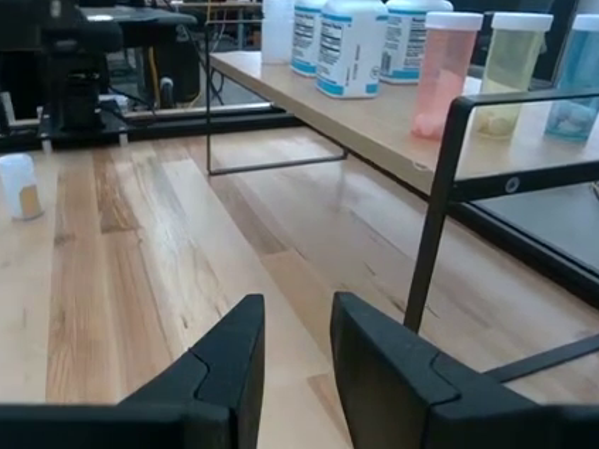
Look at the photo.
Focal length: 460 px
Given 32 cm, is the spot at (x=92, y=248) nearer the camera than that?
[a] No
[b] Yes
[a] No

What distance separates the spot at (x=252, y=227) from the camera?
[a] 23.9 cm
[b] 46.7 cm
[b] 46.7 cm

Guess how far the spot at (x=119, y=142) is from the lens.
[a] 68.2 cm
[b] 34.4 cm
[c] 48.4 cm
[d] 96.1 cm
[a] 68.2 cm

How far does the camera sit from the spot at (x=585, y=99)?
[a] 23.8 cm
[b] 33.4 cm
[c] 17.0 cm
[a] 23.8 cm

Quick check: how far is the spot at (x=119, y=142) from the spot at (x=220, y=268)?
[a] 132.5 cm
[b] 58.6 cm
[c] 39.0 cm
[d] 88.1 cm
[c] 39.0 cm

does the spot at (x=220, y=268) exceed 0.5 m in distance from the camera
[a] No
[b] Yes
[a] No

